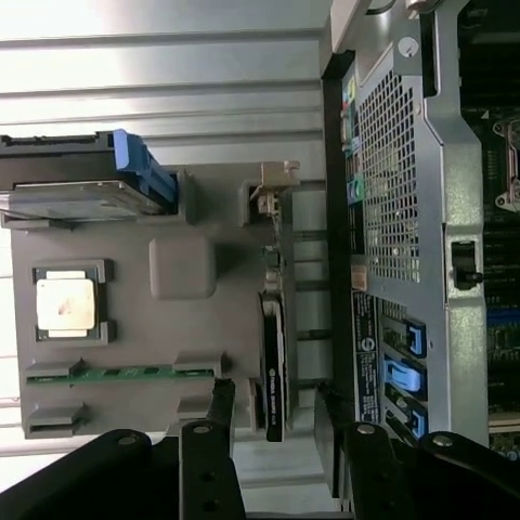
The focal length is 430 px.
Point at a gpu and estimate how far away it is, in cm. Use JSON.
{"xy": [275, 363], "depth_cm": 26.1}
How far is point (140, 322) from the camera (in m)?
0.330
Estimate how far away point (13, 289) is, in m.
0.327
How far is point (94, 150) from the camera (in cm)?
18.1
